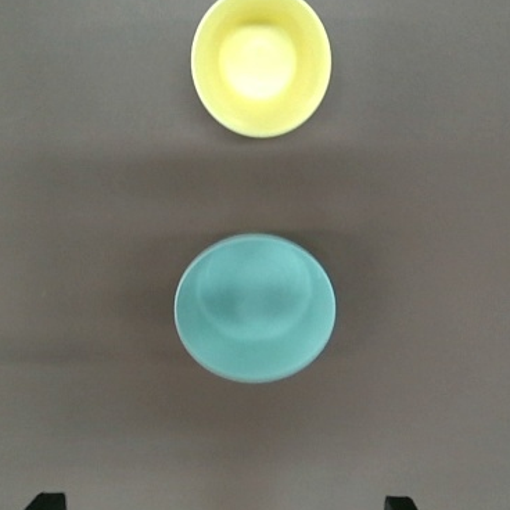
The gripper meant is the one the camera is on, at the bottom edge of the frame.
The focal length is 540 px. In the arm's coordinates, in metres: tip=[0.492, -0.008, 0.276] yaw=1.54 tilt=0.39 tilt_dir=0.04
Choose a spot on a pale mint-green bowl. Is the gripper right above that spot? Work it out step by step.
Pale mint-green bowl: pixel (255, 308)
Spot straight below the gripper: (235, 214)
Error right in the picture ≈ 0.014 m
Error up in the picture ≈ -0.081 m
Picture right, in the arm's axes = (cos(yaw), sin(yaw)) = (cos(1.54), sin(1.54)) = (0.031, 1.000)
Picture up, in the arm's axes = (-sin(yaw), cos(yaw)) = (-1.000, 0.031)
Move = error right · picture right + error up · picture up = 0.014 · (0.031, 1.000) + (-0.081) · (-1.000, 0.031) = (0.081, 0.011) m
New position = tip + move = (0.492, -0.008) + (0.081, 0.011) = (0.573, 0.003) m
Length of the move = √(0.081² + 0.011²) = 0.082 m
Lined up (within 0.02 m)? 0.082 ≥ 0.02, so no
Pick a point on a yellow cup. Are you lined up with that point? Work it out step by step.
Yellow cup: pixel (261, 60)
Spot straight below the gripper: (235, 214)
Error right in the picture ≈ 0.023 m
Error up in the picture ≈ 0.110 m
Picture right, in the arm's axes = (cos(yaw), sin(yaw)) = (cos(1.54), sin(1.54)) = (0.031, 1.000)
Picture up, in the arm's axes = (-sin(yaw), cos(yaw)) = (-1.000, 0.031)
Move = error right · picture right + error up · picture up = 0.023 · (0.031, 1.000) + 0.110 · (-1.000, 0.031) = (-0.109, 0.026) m
New position = tip + move = (0.492, -0.008) + (-0.109, 0.026) = (0.383, 0.018) m
Length of the move = √((-0.109)² + 0.026²) = 0.112 m
Lined up (within 0.02 m)? 0.112 ≥ 0.02, so no
